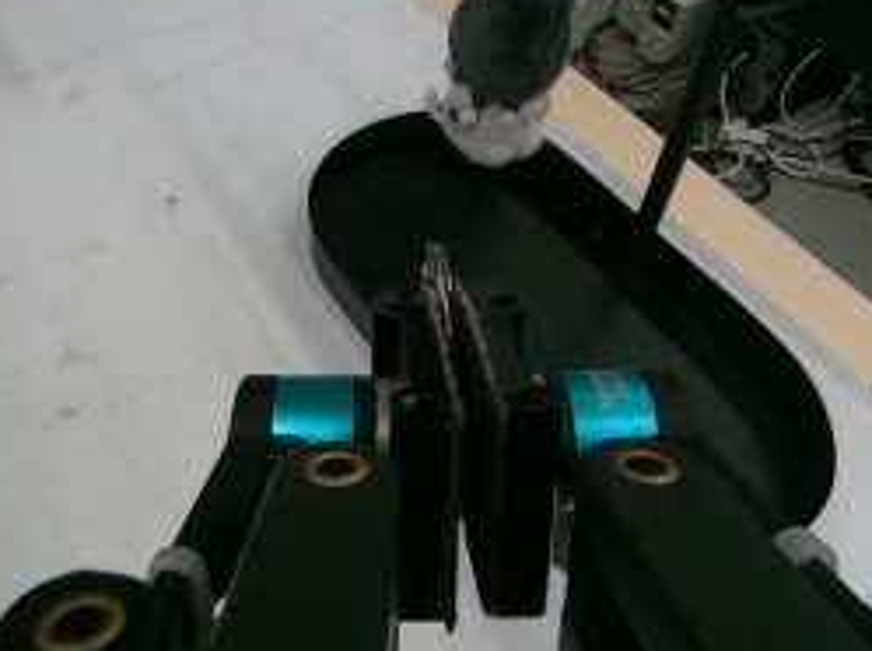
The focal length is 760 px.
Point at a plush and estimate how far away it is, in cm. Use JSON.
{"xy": [509, 15], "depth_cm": 33.9}
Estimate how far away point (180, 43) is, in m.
0.538
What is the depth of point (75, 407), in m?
0.353
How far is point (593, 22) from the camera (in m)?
1.782
